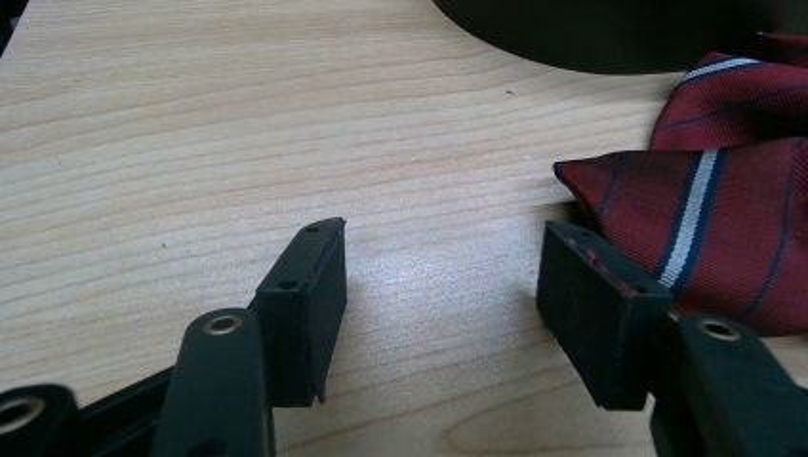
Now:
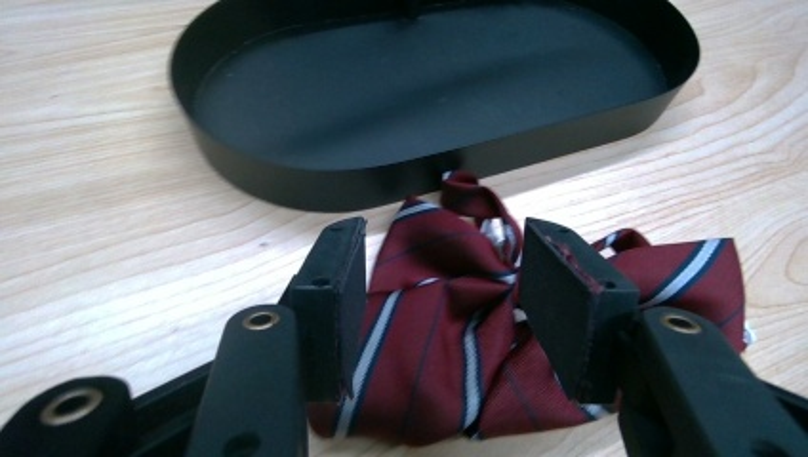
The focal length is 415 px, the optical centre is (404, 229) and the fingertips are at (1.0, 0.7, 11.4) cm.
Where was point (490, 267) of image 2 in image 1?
out of view
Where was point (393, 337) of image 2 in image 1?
[724, 200]
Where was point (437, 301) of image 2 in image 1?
[785, 157]
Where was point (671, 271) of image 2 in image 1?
out of view
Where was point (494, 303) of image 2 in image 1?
out of view
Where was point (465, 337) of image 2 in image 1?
out of view
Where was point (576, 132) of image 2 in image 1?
out of view
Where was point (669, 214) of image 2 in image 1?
out of view
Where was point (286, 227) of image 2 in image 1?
[535, 79]
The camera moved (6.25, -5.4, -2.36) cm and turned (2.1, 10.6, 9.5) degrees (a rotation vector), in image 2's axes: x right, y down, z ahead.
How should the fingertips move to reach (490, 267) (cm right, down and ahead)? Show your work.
Match in image 1: out of view, so can't triangulate
Estimated depth: about 15.1 cm
Right of the camera = (x - centre x) * depth / focal length = (490 - 404) * 15.1 / 415 = 3.1 cm
Down from the camera = (y - centre y) * depth / focal length = (267 - 229) * 15.1 / 415 = 1.4 cm
From the fingertips = (right, down, depth) - fingertips = (3.1, 1.4, 15.1) - (1.0, 0.7, 11.4) = (2.1, 0.7, 3.7) cm
Between the fingers? no
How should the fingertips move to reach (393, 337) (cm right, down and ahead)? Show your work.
Match in image 1: (724, 200)
Lens distortion: small
Corrected for the turn = (724, 200) rotated by (-2.1, -10.6, -9.5) degrees = (609, 177)
Parallax in x = 609 - 393 = 216 px
Pixels from centre = 609 - 404 = 205 px
Depth = (focal length * move right - pixels from centre * move ahead) / parallax = (415 * 6.25 - 205 * (-2.36)) / 216 = (2593.75 - (-483.8)) / 216 = 3077.55 / 216 = 14.2 cm
Right of the camera = (x - centre x) * depth / focal length = (393 - 404) * 14.2 / 415 = -0.4 cm
Down from the camera = (y - centre y) * depth / focal length = (337 - 229) * 14.2 / 415 = 3.7 cm
From the fingertips = (right, down, depth) - fingertips = (-0.4, 3.7, 14.2) - (1.0, 0.7, 11.4) = (-1.4, 3.0, 2.8) cm
Between the fingers? no
